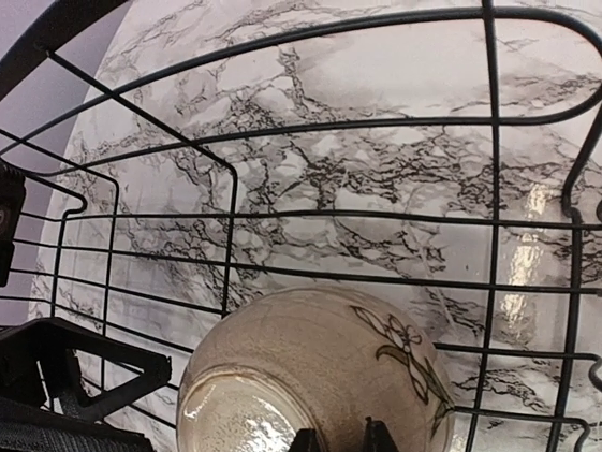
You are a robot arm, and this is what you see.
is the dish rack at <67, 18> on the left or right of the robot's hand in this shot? left
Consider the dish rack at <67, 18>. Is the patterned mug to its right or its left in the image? right
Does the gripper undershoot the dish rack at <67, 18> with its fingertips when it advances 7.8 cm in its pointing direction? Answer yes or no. no
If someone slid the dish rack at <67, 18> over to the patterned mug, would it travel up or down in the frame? down
